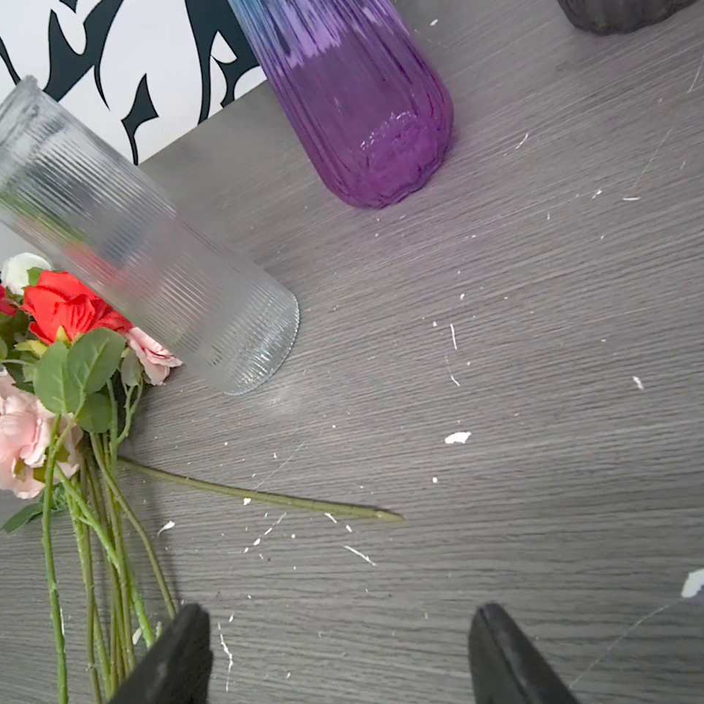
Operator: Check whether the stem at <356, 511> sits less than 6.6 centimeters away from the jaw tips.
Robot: No
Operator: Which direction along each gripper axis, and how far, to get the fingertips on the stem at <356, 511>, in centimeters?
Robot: Right 0.9 centimeters, then down 10.0 centimeters, then forward 13.0 centimeters
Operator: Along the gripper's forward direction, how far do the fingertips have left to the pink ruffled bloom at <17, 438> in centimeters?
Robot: Roughly 23.7 centimeters
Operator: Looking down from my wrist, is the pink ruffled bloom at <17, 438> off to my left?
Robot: Yes
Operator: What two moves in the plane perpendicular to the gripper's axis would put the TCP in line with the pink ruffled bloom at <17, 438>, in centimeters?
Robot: Left 23.9 centimeters, then down 13.4 centimeters
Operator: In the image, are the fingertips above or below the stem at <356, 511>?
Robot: Below
